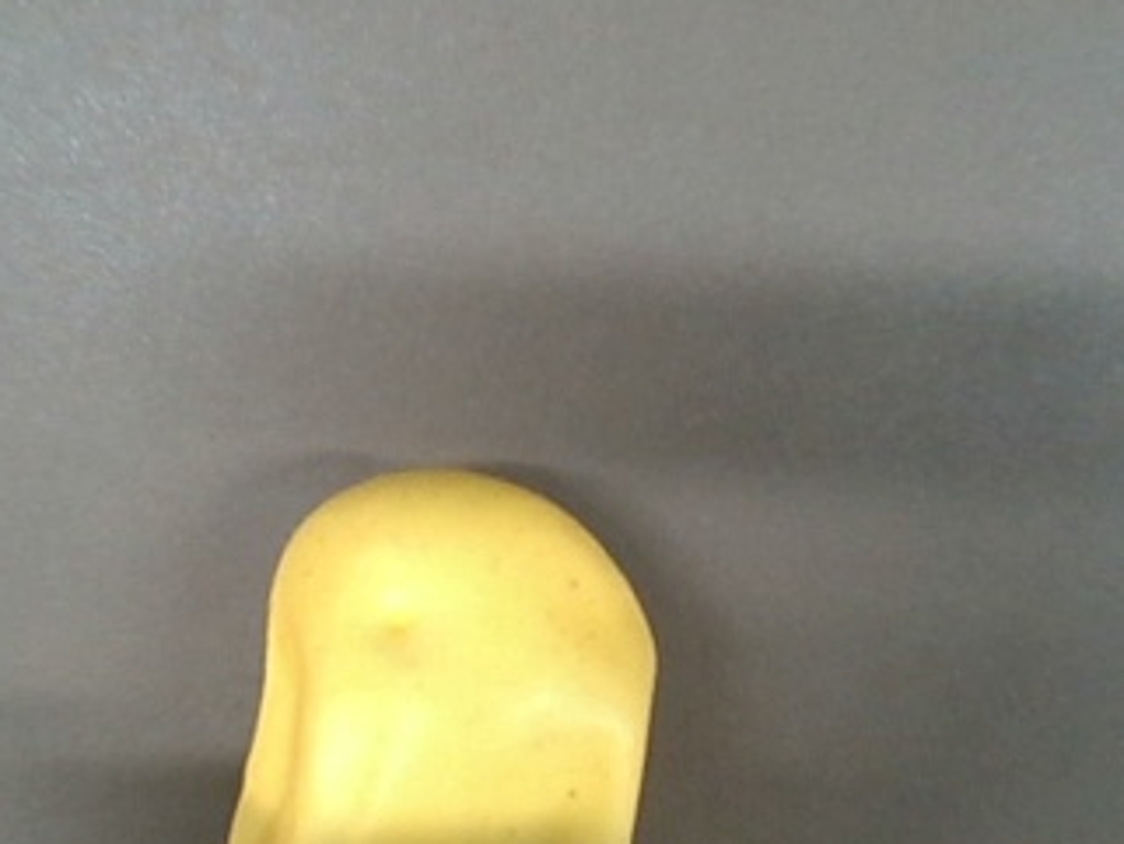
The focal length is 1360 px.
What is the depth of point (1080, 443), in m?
0.203
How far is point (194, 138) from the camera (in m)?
0.195
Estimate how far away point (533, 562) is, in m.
0.169
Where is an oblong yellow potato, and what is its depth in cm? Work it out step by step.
Position in the image: (449, 744)
Endpoints: (245, 775), (630, 833)
Size in the image = √((630 - 245)² + (833 - 775)²) = 389 px
Physical size ≈ 5.1 cm
Depth = focal length · physical size / size in the image = 1360 · 5.1 / 389 = 17.8 cm
